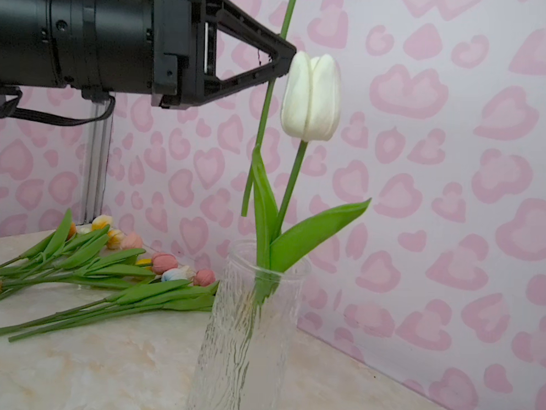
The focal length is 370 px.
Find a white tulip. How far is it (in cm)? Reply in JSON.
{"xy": [310, 116], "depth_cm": 20.9}
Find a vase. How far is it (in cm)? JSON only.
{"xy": [236, 383], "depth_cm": 28.4}
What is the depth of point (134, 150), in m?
0.81
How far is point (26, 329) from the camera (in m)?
0.45
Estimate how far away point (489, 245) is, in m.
0.49
